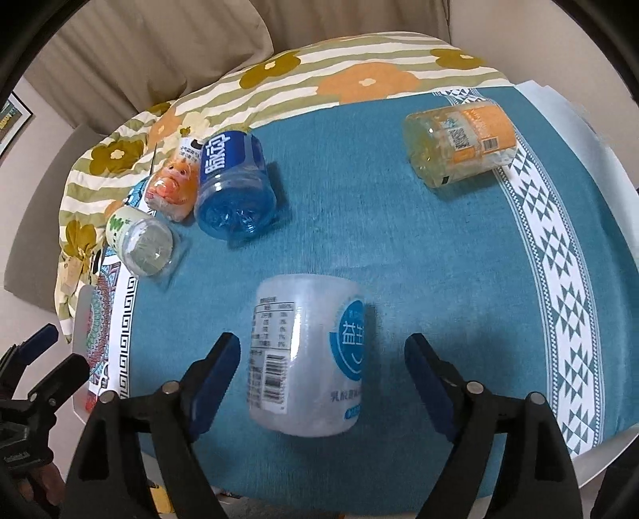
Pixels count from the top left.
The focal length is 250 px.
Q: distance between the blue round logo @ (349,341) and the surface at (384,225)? 10.0 centimeters
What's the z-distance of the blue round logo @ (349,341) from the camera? 10.7 centimeters
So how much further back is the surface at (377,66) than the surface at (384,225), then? 37.3 centimeters
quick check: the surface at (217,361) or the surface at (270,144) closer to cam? the surface at (217,361)
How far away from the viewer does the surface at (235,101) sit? 69.1 centimeters
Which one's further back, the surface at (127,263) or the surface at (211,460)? the surface at (127,263)
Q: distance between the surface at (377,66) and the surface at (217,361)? 84.5 centimeters
